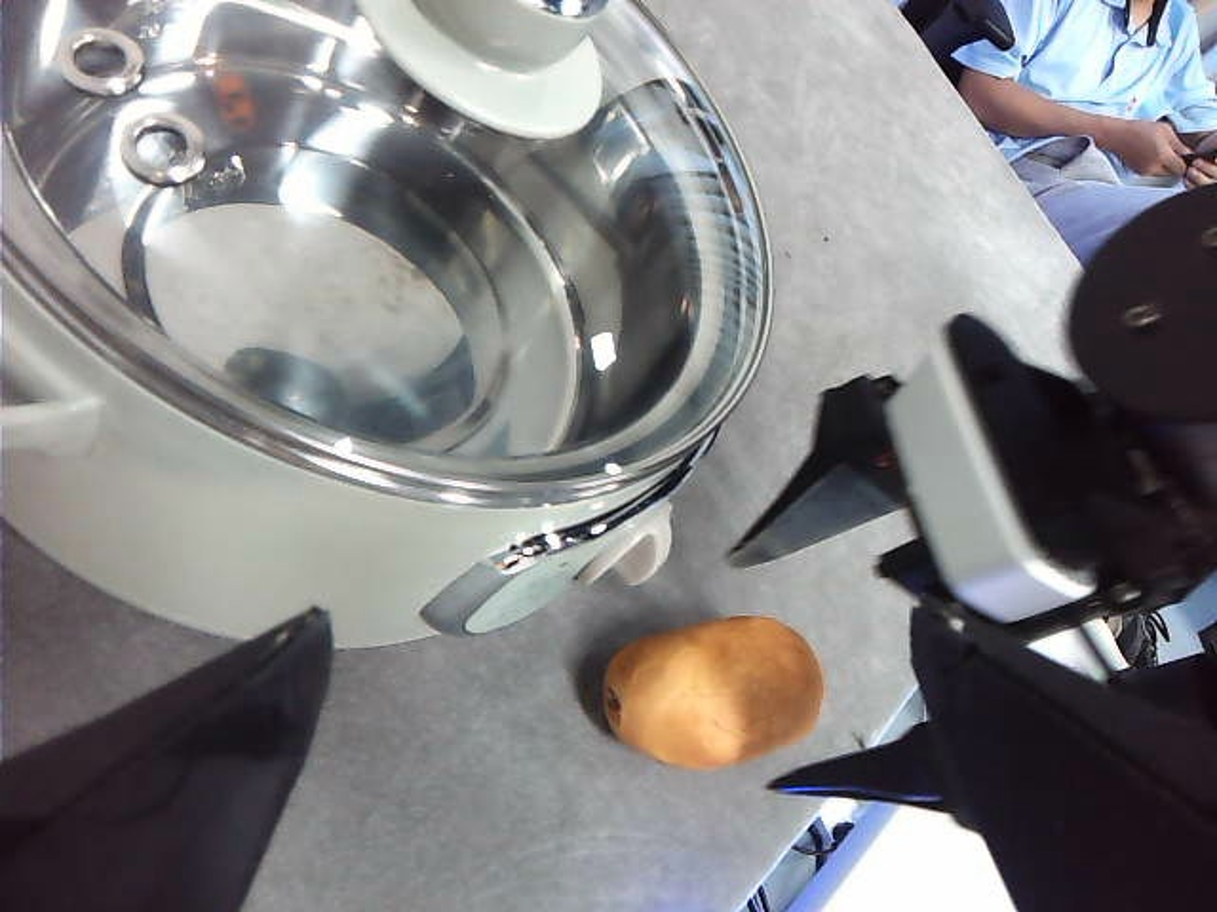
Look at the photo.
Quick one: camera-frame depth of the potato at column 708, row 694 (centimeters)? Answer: 33 cm
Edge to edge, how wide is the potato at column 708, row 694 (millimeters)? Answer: 53 mm
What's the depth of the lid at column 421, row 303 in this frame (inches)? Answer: 15 in
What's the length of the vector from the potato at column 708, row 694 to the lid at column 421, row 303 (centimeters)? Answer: 20 cm
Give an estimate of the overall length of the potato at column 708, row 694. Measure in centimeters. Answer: 9 cm
